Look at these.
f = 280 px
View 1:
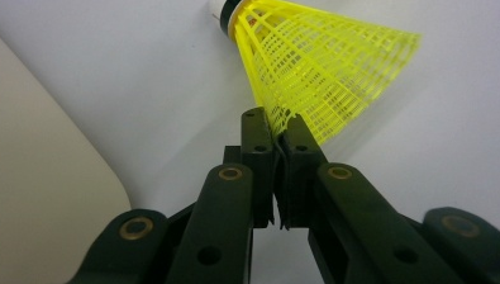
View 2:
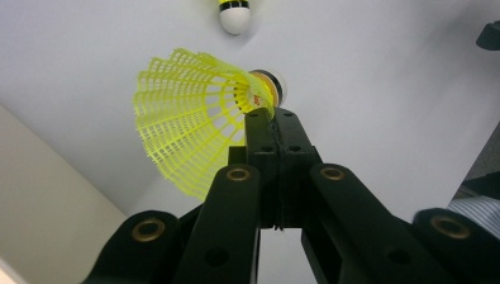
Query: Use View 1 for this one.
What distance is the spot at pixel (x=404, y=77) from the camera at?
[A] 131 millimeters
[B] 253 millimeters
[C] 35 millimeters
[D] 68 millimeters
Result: A
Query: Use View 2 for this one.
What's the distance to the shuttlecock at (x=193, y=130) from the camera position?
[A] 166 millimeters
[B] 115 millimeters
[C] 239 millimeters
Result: A
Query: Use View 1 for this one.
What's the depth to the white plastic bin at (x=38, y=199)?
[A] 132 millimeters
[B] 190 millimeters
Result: A
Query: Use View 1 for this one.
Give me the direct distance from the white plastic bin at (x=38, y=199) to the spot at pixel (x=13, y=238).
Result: 23 millimeters.
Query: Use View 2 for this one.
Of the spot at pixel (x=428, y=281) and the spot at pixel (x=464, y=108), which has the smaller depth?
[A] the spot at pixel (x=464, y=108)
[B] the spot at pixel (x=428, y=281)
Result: B
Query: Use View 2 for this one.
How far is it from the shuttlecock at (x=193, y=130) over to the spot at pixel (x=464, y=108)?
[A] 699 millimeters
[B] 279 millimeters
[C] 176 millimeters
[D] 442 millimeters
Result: B
